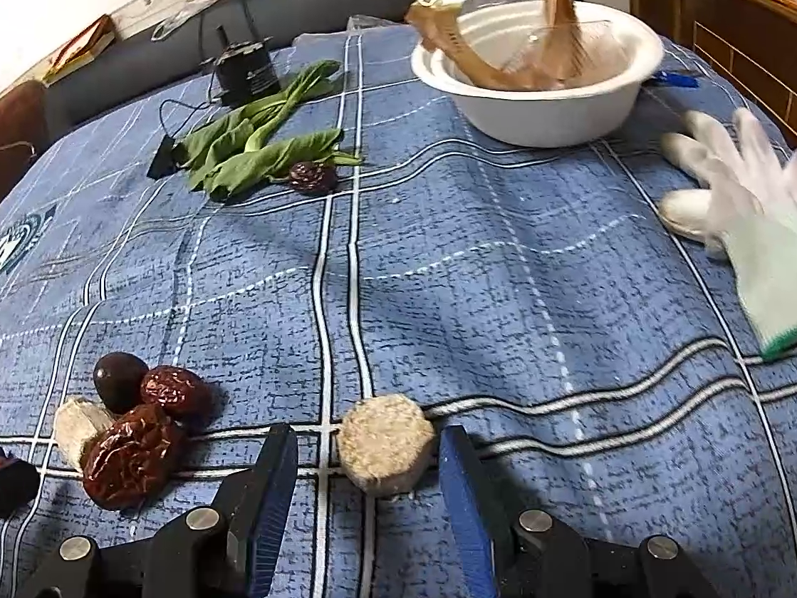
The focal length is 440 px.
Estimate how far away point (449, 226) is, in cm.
18.5
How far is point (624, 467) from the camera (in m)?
0.11
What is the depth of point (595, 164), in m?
0.19
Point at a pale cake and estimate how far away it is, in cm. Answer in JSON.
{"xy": [387, 444], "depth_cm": 11.7}
